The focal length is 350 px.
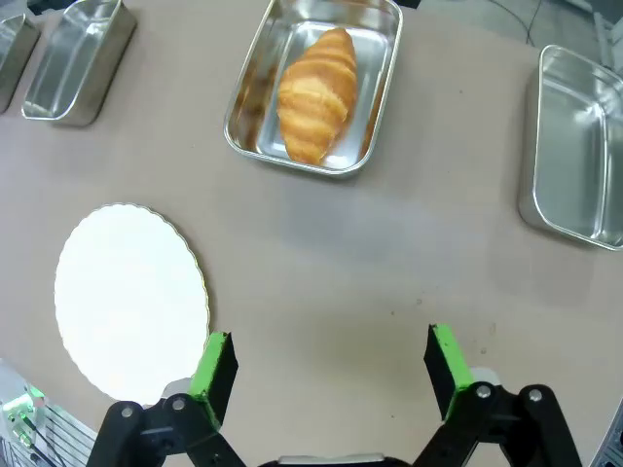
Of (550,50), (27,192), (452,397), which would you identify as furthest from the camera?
(27,192)

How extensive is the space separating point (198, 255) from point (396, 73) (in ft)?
0.882

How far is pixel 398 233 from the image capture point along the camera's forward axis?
1.019ft

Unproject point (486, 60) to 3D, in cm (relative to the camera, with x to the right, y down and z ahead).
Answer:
(18.2, -18.8, 30.4)

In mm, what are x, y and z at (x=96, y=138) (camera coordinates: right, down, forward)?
(-266, -126, 366)

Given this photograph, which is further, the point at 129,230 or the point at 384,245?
the point at 129,230

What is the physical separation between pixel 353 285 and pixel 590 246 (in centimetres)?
25.2

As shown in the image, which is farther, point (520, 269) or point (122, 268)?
point (122, 268)

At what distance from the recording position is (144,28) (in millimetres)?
366

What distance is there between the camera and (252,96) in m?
0.306

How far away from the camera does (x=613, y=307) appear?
272mm

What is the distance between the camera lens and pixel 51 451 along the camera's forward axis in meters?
0.524

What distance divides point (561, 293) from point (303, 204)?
271 mm

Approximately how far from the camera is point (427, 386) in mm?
299

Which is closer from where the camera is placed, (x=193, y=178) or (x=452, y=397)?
(x=452, y=397)

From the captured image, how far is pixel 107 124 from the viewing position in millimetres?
365

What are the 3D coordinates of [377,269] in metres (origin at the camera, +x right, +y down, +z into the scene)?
(0.058, 0.026, 0.312)

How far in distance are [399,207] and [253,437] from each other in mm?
272

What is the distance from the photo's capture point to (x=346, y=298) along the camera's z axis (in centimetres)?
31.5

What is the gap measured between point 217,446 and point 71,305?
376 mm

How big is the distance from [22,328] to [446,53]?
0.650 meters

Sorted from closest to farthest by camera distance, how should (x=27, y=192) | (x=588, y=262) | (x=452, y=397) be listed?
(x=452, y=397) → (x=588, y=262) → (x=27, y=192)

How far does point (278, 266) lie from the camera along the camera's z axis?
325 mm
